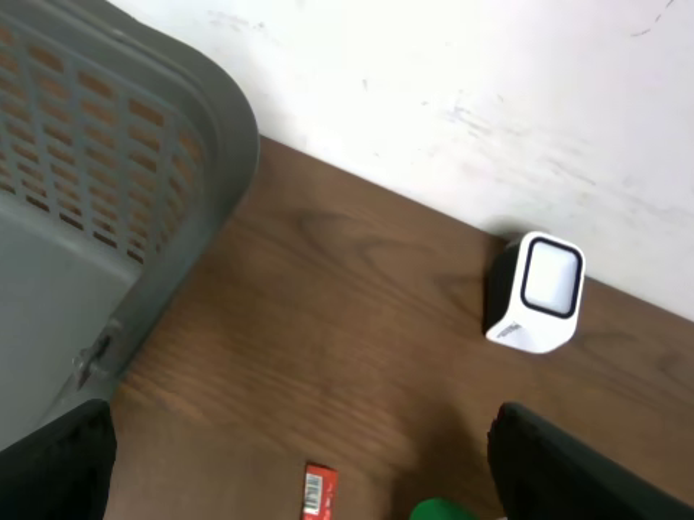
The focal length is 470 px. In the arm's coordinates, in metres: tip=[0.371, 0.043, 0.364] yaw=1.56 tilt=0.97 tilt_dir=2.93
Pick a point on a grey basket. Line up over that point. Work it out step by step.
Grey basket: at (45, 139)
Going straight down, the gripper lands at: (175, 486)
Error right in the image ≈ -0.144 m
Error up in the image ≈ 0.245 m
Image right, in the arm's axes = (cos(yaw), sin(yaw)) = (cos(1.56), sin(1.56)) = (0.011, 1.000)
Image up, in the arm's axes = (-sin(yaw), cos(yaw)) = (-1.000, 0.011)
Move = error right * image right + error up * image up = -0.144 * (0.011, 1.000) + 0.245 * (-1.000, 0.011) = (-0.247, -0.141) m
New position = tip + move = (0.371, 0.043) + (-0.247, -0.141) = (0.124, -0.098) m
Distance to move = sqrt((-0.247)^2 + (-0.141)^2) = 0.284 m
Already lined up (within 0.02 m)? 0.284 >= 0.02, so no
